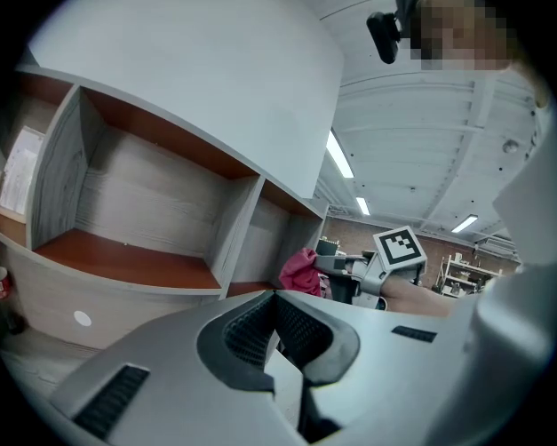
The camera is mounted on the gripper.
For this image, is the point at (370, 203) less than 2 m away from the camera?
=> no
The point at (196, 236) from the point at (356, 198), distance?
=> I get 3.65 m.
Which has the larger depth value, the point at (212, 161) or the point at (356, 198)?
=> The farther one is the point at (356, 198).
